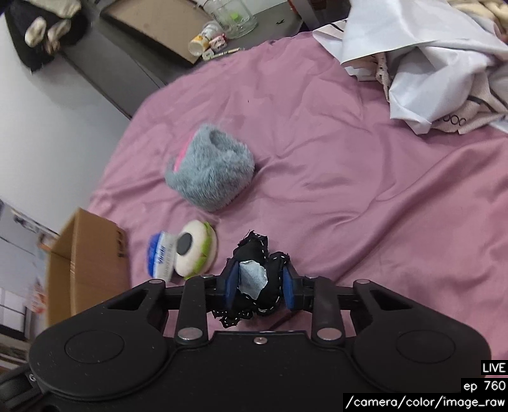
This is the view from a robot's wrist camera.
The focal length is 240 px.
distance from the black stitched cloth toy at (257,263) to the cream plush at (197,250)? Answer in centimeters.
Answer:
10.0
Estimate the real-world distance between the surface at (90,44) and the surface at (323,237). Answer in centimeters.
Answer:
153.6
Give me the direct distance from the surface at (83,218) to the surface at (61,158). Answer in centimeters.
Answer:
124.1
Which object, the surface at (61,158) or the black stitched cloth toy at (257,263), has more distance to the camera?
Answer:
surface at (61,158)
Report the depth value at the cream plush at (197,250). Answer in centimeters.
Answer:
21.9
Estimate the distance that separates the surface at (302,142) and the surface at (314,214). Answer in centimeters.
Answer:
8.8
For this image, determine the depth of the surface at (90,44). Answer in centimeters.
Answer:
82.4
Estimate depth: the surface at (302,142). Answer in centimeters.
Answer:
24.2
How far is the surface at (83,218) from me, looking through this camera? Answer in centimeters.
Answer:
27.1
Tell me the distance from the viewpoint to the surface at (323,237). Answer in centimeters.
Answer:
17.9
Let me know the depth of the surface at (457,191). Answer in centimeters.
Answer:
15.0
